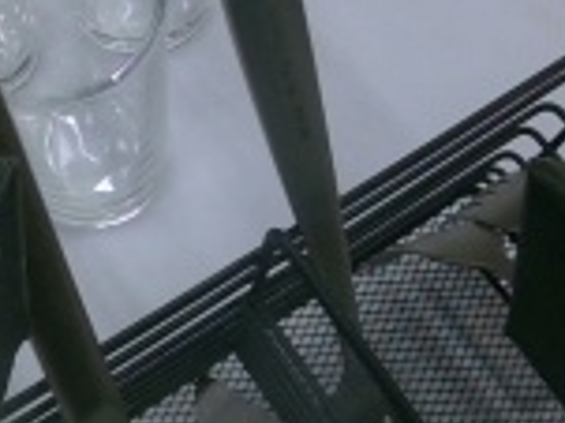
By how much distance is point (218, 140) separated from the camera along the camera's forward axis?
31.5cm

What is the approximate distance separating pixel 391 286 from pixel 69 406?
0.170 meters

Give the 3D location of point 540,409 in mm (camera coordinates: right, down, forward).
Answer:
(86, 66, 289)

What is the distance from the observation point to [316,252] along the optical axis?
17.0 centimetres

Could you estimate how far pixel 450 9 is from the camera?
0.345 m

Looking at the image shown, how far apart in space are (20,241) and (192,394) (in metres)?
0.194

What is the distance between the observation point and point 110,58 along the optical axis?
0.940 ft

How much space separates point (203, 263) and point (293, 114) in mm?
160

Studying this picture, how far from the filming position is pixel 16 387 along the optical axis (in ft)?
0.908

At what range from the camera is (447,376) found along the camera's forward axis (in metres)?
0.290

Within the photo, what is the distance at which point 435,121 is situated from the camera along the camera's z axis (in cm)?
32.6

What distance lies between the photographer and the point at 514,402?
0.289 metres

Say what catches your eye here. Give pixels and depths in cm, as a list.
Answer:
- thinner handle (286, 87): 14.0 cm

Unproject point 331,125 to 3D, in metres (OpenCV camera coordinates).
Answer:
(0.018, -0.034, 0.322)

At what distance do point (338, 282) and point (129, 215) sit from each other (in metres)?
0.140
